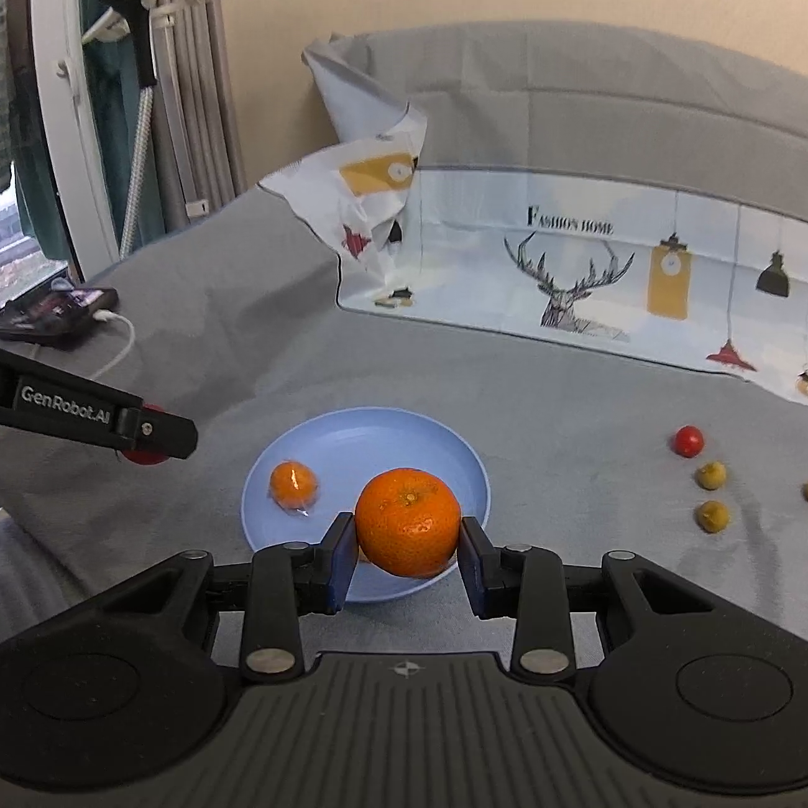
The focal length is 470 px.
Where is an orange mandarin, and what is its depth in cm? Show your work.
Location: (408, 523)
Edges: (355, 514), (459, 531)
Span in the image = √((459 − 355)² + (531 − 514)²) = 105 px
True span ≈ 3.1 cm
Distance from the camera = focal length × true span ÷ span in the image = 470 × 3.1 ÷ 105 = 13.9 cm
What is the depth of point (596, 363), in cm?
52.0
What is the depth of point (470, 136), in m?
0.59
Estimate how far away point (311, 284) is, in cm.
54.4
